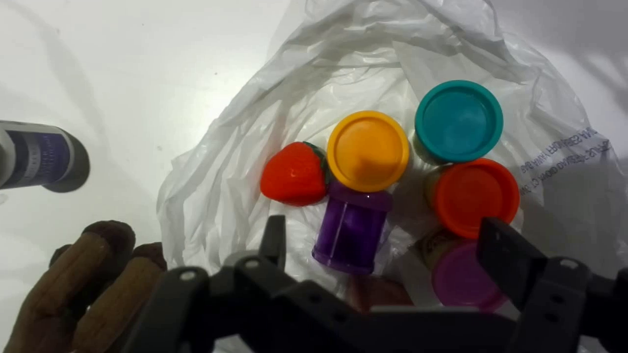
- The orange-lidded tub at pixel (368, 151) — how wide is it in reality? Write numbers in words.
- fifty-one millimetres
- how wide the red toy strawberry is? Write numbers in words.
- forty-three millimetres
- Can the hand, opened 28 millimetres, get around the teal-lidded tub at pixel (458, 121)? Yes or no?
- no
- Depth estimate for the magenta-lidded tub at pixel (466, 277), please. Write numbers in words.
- two hundred thirty-three millimetres
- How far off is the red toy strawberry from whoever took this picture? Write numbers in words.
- two hundred forty-one millimetres
